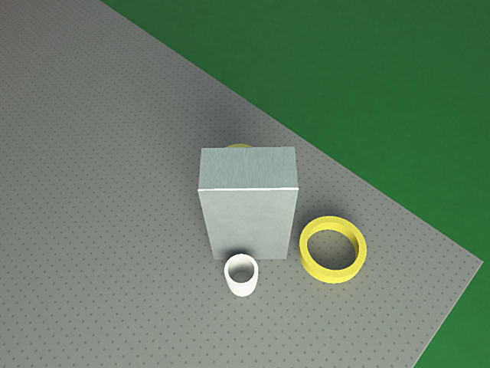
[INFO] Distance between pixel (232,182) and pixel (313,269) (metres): 0.207 m
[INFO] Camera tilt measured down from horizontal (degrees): 57°
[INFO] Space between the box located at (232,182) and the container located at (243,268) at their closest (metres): 0.013 m
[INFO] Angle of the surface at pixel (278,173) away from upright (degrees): 90°
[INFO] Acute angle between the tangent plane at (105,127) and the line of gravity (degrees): 90°
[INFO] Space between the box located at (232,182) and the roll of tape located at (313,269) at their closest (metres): 0.019 m
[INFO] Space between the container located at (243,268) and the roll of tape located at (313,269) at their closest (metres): 0.071 m
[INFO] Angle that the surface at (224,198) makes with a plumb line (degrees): 0°
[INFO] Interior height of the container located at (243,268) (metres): 0.048 m
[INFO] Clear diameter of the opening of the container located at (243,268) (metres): 0.036 m
